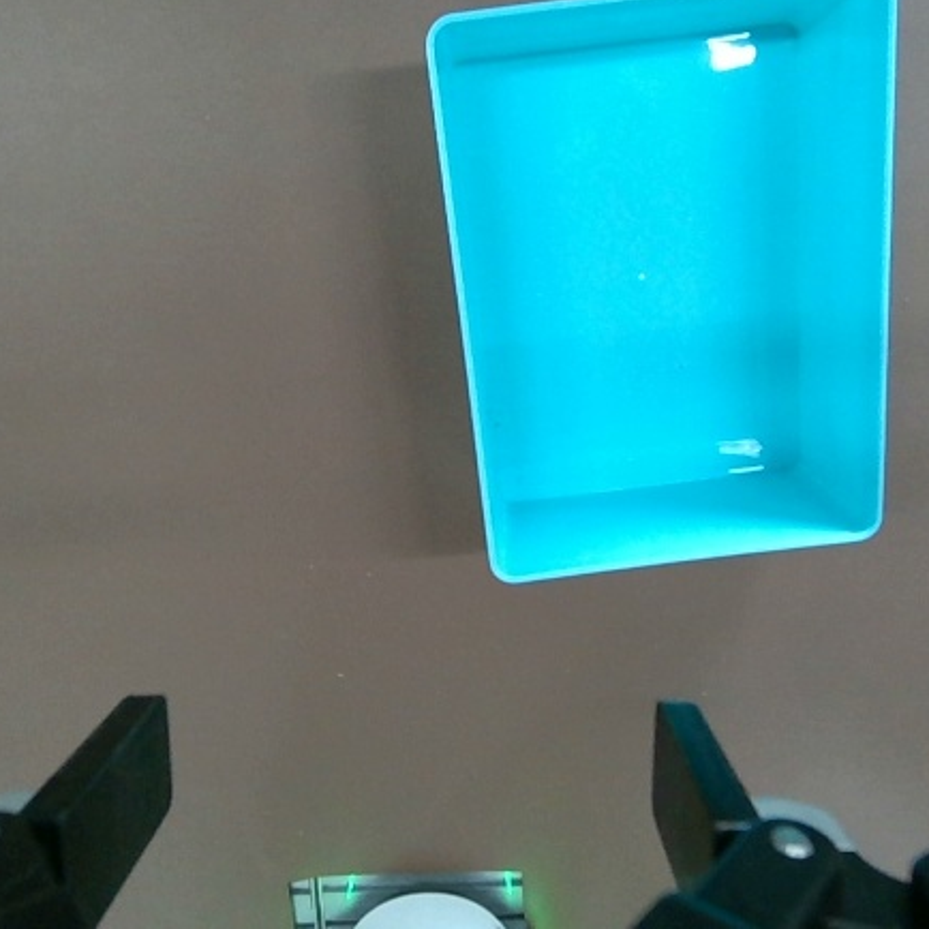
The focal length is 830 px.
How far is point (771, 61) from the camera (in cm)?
51.7
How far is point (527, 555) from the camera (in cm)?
53.1
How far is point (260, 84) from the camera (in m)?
0.514
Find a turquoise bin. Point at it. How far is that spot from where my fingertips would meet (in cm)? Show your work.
Where the fingertips would meet: pixel (419, 720), depth ≈ 16.4 cm
Turquoise bin: pixel (666, 159), depth ≈ 53.3 cm
Forward = object depth - fingertip depth = 53.3 - 16.4 = 36.9 cm
Right of the fingertips ≈ 13.5 cm
Down from the fingertips ≈ -22.7 cm
Distance = √(forward² + right² + down²) = √(36.9² + 13.5² + (-22.7)²) = 45.4 cm
